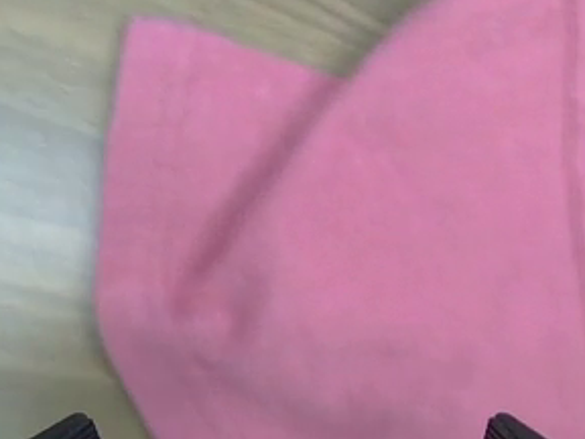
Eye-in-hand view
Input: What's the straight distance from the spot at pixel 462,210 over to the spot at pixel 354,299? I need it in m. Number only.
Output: 0.05
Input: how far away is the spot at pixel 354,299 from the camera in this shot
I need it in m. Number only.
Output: 0.24
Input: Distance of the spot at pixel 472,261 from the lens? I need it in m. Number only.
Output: 0.25
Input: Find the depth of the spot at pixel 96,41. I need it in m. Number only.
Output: 0.23
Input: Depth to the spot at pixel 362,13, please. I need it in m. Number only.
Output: 0.25
